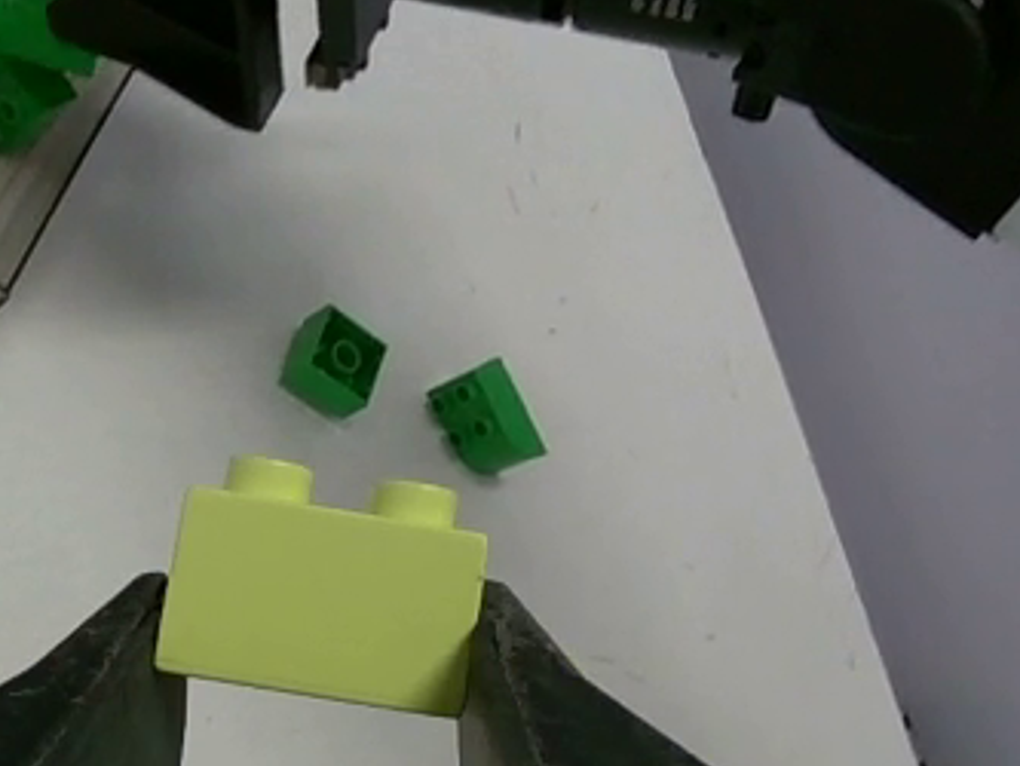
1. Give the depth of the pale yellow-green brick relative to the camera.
~0.121 m
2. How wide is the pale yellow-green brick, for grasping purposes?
~0.019 m
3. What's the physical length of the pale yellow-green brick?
~0.031 m
